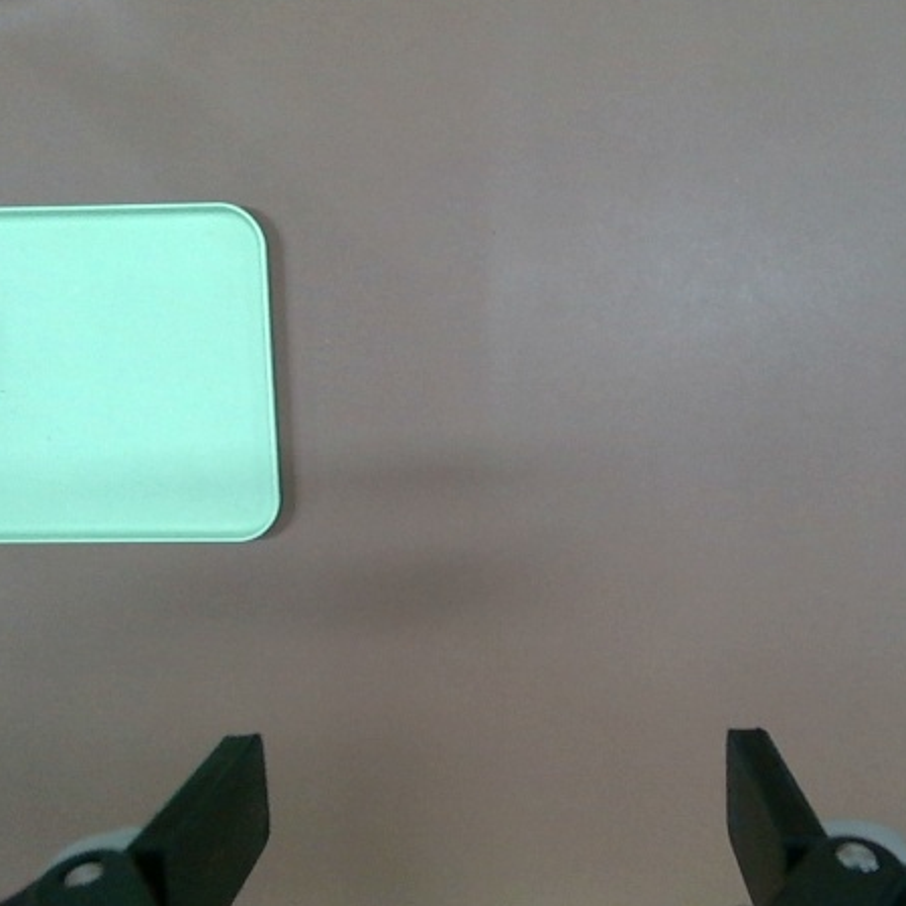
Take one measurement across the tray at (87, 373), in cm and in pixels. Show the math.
Actual size ~ 26.8 cm
Edges: (85, 207), (88, 541)
Apparent size = sqrt((88 - 85)**2 + (541 - 207)**2) = 334 px
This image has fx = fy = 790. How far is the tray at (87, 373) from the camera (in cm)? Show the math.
Depth = focal length * actual size / apparent size = 790 * 26.8 / 334 = 63.4 cm
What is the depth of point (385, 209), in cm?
60.4
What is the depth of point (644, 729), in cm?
65.6
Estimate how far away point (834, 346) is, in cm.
60.8
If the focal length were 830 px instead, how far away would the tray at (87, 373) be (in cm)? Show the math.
Depth = focal length * actual size / apparent size = 830 * 26.8 / 334 = 66.6 cm
